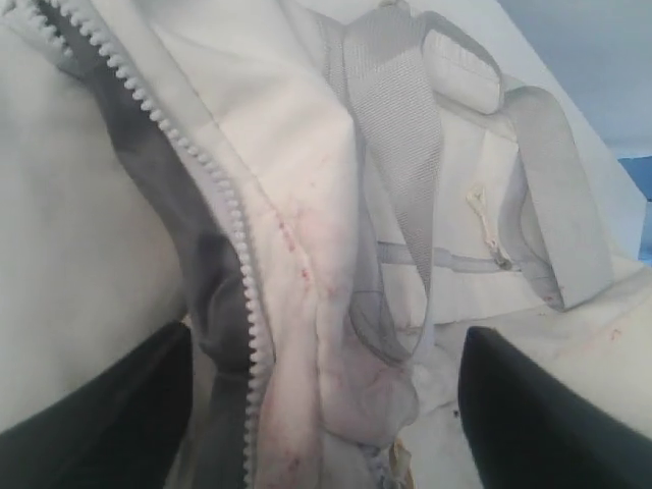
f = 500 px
**Question:** For someone behind the camera facing the same way, is the grey strap seen at column 557, row 182 on their left-hand side?
**Answer:** No.

**Question:** Turning the camera which way, left or right, would succeed in moving the grey strap seen at column 557, row 182 toward the centre of the frame?
**Answer:** Right.

**Question:** Suppose a haze effect is added that grows stronger toward the top of the picture; which of the grey strap seen at column 557, row 182 or the zip seen at column 98, row 36 looks hazier?
**Answer:** The zip.

**Question:** A rope from the camera is just long enough to reach the zip seen at column 98, row 36. Would it reach the grey strap seen at column 557, row 182 too?
**Answer:** No.

**Question:** Consider two claims. First: the zip seen at column 98, row 36 is farther from the lens than the grey strap seen at column 557, row 182. Second: the grey strap seen at column 557, row 182 is farther from the lens than the zip seen at column 98, row 36. Which one is wrong, the first claim or the second claim?
**Answer:** The first claim.

